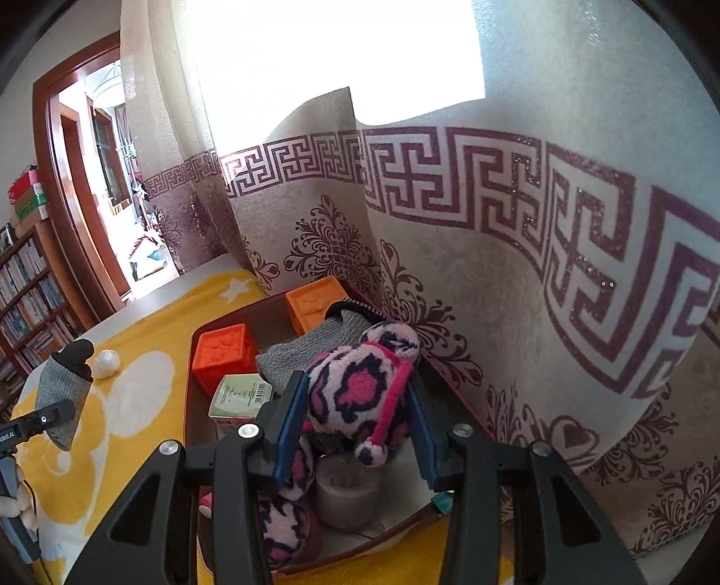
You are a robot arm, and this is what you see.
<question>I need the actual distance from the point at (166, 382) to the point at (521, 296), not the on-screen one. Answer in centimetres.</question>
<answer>Roughly 36.9 cm.</answer>
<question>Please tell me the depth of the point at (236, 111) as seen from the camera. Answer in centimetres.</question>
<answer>21.0 cm, roughly.</answer>
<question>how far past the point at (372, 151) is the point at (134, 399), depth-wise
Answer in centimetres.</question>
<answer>Around 12.9 cm, I think.</answer>
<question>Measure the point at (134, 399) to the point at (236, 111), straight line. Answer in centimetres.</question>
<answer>I get 36.1 cm.</answer>
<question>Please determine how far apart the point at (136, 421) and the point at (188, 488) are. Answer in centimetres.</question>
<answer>Estimated: 27.9 cm.</answer>
